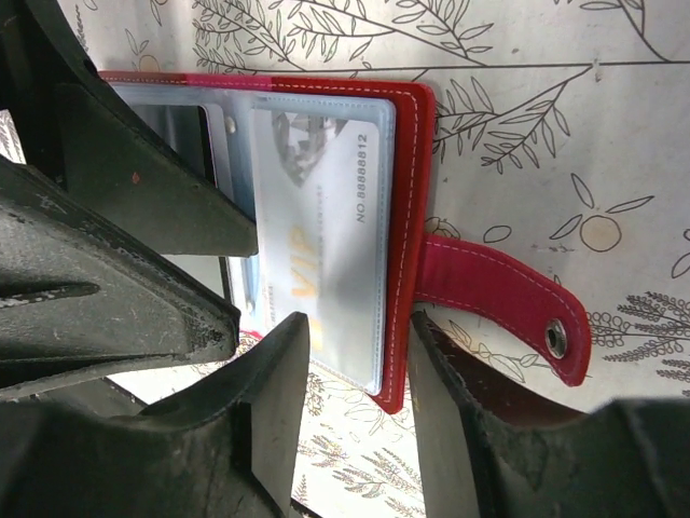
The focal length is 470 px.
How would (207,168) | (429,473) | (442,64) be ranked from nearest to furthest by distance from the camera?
(429,473) → (442,64) → (207,168)

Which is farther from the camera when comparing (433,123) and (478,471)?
(433,123)

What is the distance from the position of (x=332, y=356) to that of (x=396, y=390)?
2.5 centimetres

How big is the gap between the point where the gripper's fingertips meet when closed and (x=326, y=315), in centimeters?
1.5

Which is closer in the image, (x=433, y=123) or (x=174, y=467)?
(x=174, y=467)

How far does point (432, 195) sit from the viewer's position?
134 millimetres

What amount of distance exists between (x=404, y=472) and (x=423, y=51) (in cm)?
15.0

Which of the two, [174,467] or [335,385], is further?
[335,385]

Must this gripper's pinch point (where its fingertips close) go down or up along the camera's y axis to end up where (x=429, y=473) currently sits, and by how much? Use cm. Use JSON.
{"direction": "down", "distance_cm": 2.7}

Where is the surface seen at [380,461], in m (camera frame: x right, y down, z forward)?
(0.014, 0.082, 0.186)

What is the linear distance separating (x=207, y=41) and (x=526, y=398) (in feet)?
0.504

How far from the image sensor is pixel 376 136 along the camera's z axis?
0.406 feet

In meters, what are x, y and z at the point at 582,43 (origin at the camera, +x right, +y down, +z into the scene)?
(0.053, -0.048, 0.101)

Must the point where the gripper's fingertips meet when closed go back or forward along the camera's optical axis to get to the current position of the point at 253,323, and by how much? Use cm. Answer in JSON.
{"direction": "forward", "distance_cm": 4.6}

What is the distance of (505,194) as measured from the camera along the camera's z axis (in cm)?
12.2

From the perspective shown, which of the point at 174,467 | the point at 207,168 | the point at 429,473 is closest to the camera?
the point at 174,467

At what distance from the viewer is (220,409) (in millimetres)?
73

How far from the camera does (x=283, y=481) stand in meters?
0.101

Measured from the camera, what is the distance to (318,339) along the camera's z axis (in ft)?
0.549

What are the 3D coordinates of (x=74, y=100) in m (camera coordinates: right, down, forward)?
(-0.084, -0.049, 0.148)

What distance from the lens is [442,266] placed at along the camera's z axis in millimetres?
138

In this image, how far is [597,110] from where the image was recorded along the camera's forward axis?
4.07 inches

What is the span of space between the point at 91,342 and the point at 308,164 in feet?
0.251

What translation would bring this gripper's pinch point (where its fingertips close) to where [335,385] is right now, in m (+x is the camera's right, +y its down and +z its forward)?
(-0.007, 0.031, 0.037)

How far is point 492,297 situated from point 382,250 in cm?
3.4

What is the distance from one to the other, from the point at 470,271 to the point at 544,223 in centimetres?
2.5

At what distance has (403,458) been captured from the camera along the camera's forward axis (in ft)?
0.584
